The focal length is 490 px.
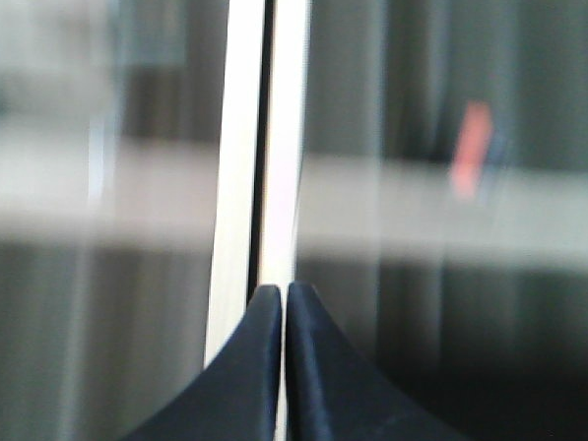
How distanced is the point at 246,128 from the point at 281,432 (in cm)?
13.3

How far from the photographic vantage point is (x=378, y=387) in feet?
0.262

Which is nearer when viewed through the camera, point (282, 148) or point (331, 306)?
point (282, 148)

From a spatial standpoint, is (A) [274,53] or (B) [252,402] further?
(A) [274,53]

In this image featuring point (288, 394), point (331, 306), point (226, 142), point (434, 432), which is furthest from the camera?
point (331, 306)

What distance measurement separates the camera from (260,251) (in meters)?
0.229

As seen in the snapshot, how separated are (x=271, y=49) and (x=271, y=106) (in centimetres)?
2.9

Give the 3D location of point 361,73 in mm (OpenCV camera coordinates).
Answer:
(103, -224, 735)

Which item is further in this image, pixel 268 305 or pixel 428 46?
pixel 428 46

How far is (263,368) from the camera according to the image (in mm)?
85

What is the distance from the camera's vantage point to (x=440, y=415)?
57.0 centimetres

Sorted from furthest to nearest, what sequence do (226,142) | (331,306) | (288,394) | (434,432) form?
(331,306), (226,142), (288,394), (434,432)

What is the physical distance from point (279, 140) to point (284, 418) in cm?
12.4

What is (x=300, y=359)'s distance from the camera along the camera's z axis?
9.5cm

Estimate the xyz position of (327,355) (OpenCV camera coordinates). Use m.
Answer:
(0.006, 0.024, 0.089)

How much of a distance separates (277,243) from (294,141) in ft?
0.172

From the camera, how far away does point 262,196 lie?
0.758 feet

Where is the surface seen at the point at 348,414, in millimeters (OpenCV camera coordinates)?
(8, 27, 71)

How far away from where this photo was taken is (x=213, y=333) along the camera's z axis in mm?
233

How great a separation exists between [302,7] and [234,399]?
0.219 m

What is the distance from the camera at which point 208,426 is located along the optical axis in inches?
2.65

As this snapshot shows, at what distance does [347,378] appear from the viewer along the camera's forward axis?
8.2 centimetres
